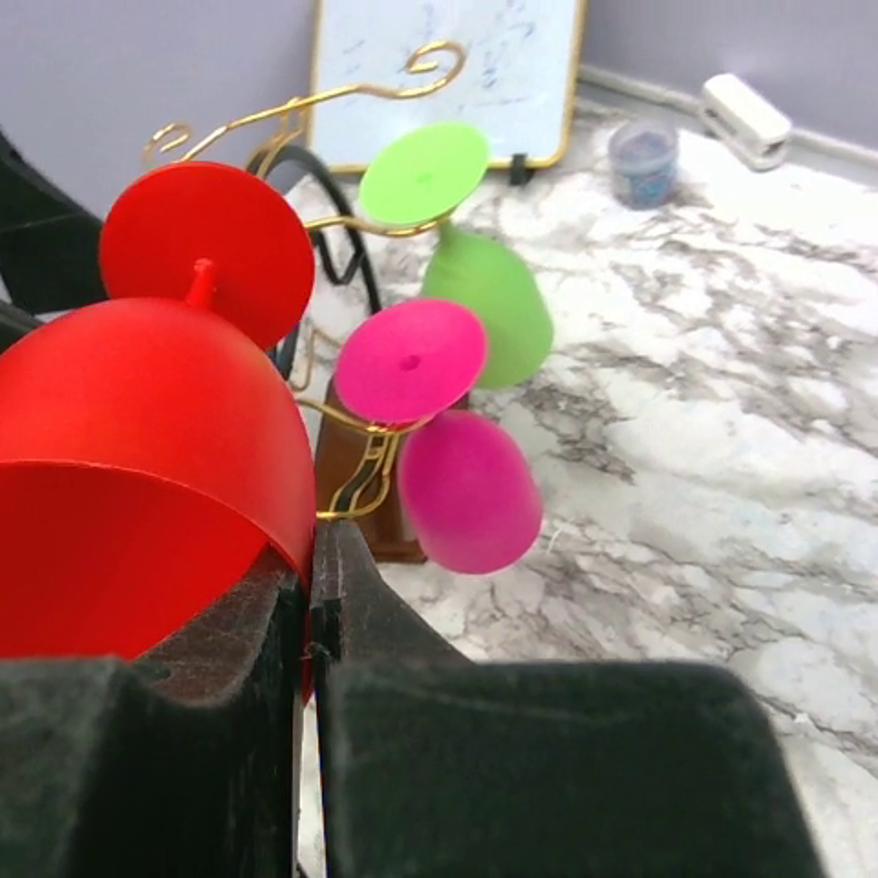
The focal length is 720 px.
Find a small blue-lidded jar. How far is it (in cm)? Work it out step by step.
Location: (644, 147)
Endpoints: (643, 119), (643, 209)
Span in the image = 209 - 119 = 90 px
Physical span ≈ 8.0 cm
Depth = focal length × physical span / span in the image = 720 × 8.0 / 90 = 64.0 cm
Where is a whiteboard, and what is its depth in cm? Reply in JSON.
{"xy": [514, 86], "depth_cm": 71.1}
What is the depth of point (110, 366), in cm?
13.4
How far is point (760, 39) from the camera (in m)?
0.614
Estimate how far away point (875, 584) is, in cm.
46.0
